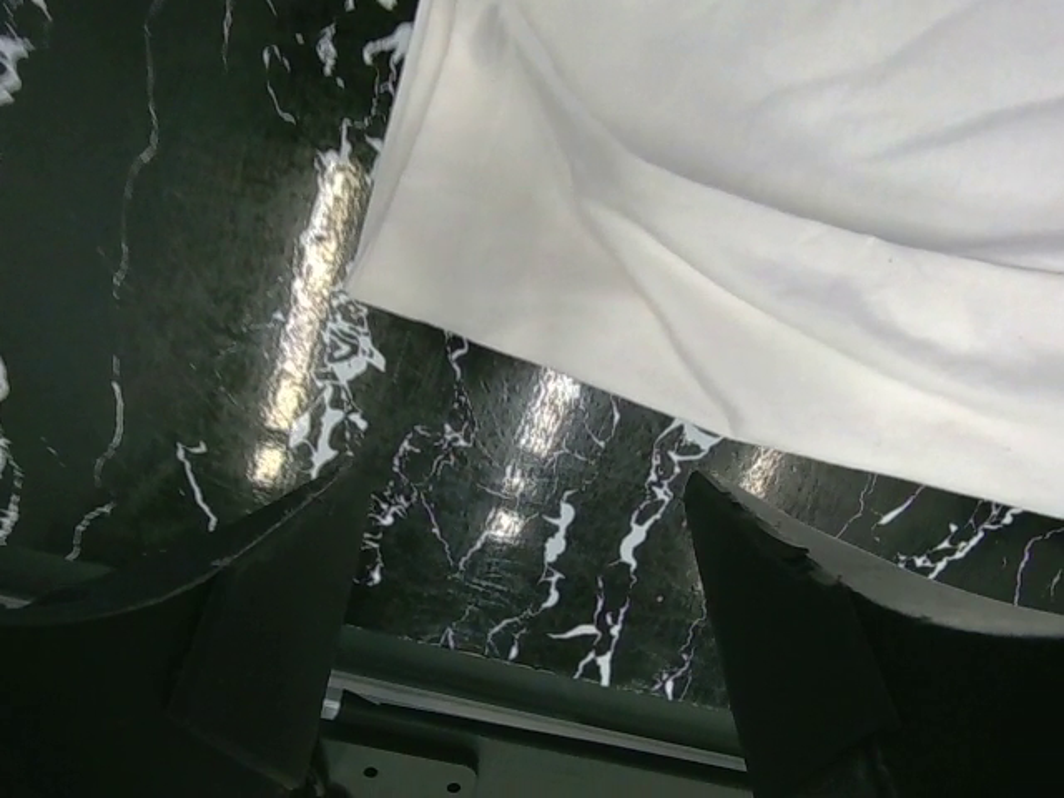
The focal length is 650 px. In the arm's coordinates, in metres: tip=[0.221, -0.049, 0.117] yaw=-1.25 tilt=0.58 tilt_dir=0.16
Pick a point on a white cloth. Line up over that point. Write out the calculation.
White cloth: pixel (770, 220)
Going straight down, the gripper lands at: (500, 372)
Offset right in the picture ≈ 0.087 m
Offset up in the picture ≈ 0.060 m
Picture right, in the arm's axes = (cos(yaw), sin(yaw)) = (cos(-1.25), sin(-1.25)) = (0.315, -0.949)
Picture up, in the arm's axes = (-sin(yaw), cos(yaw)) = (0.949, 0.315)
Move = offset right · picture right + offset up · picture up = 0.087 · (0.315, -0.949) + 0.060 · (0.949, 0.315) = (0.084, -0.064) m
New position = tip + move = (0.221, -0.049) + (0.084, -0.064) = (0.305, -0.113) m
Distance to move = √(0.084² + (-0.064)²) = 0.106 m
Lined up already (within 0.02 m)? 0.106 ≥ 0.02, so no
